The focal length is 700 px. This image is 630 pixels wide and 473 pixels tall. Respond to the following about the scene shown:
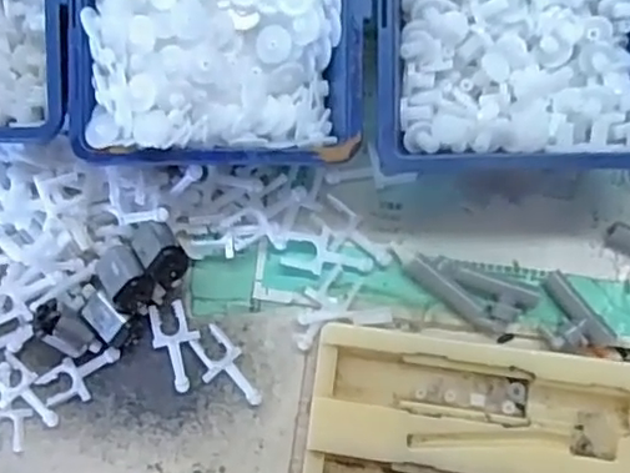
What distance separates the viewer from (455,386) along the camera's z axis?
0.305m

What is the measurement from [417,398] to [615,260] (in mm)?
109

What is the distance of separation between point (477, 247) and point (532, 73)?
0.078 m

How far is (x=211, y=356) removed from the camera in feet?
1.046

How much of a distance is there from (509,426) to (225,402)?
0.123 meters

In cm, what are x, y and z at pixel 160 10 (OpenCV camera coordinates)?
(-6.4, -9.1, 28.2)

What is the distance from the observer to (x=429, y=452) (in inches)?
11.66

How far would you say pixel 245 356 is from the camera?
0.320m

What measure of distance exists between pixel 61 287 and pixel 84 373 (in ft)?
0.139

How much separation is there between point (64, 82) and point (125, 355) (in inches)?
4.94

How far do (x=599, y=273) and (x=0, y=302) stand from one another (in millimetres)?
271

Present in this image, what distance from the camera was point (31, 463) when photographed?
31.0cm

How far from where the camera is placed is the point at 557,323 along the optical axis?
32.1 cm

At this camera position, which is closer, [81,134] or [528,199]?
[81,134]

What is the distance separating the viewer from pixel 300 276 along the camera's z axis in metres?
0.324

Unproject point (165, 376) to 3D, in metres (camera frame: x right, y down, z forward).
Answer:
(-0.071, 0.065, 0.316)

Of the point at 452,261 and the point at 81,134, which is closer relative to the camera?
the point at 81,134

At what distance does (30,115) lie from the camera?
0.303m

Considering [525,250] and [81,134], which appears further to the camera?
[525,250]

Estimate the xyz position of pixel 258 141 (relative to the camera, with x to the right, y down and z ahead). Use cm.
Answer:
(-2.5, -4.0, 30.0)

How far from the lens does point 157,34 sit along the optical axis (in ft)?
0.926
